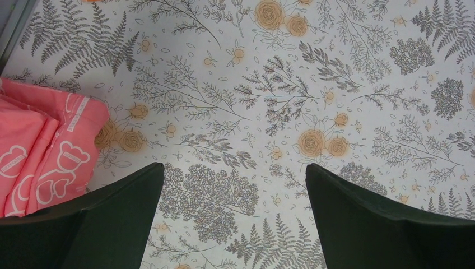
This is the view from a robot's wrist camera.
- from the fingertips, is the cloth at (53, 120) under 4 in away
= No
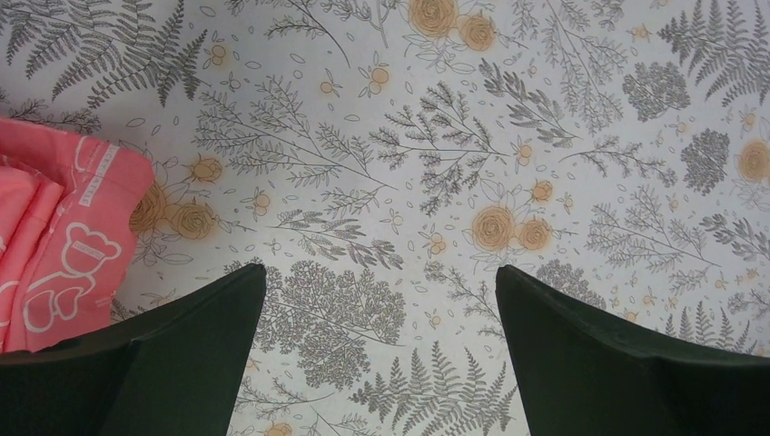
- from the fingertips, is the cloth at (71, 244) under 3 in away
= No
